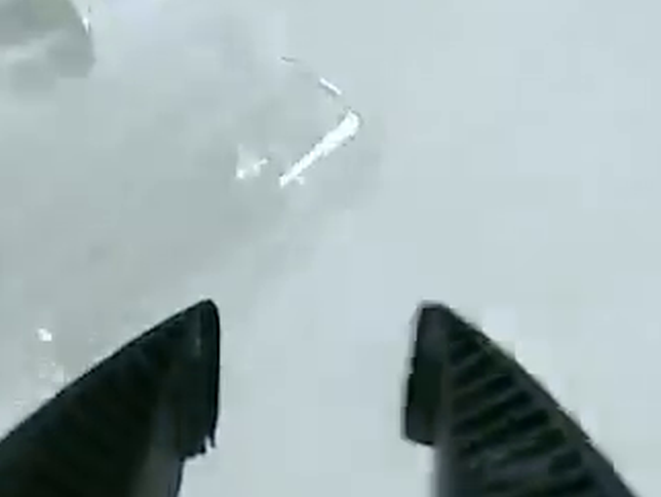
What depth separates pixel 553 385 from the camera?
312mm

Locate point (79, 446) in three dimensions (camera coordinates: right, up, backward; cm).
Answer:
(-2.9, -2.3, -10.5)

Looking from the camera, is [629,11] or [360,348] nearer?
[360,348]

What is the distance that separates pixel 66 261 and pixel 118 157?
30mm

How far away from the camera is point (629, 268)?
0.332 m

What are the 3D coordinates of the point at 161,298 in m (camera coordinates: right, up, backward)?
(-0.044, -0.013, -0.240)

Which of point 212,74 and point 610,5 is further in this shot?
point 610,5

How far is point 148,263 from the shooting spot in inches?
9.38

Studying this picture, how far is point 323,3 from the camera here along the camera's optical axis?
0.875 ft

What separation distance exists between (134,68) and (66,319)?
66 millimetres

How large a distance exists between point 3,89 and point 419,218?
4.99 inches

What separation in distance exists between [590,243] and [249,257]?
13.1 cm

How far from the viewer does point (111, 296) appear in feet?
0.765

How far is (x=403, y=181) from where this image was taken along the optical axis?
0.919 ft

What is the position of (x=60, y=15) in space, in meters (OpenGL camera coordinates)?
(-0.067, 0.058, -0.228)

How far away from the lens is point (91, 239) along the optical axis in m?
0.230

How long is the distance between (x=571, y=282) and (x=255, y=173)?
0.125m

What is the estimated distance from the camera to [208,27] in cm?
24.8

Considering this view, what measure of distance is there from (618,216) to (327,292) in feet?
0.403

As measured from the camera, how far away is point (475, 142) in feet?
0.968
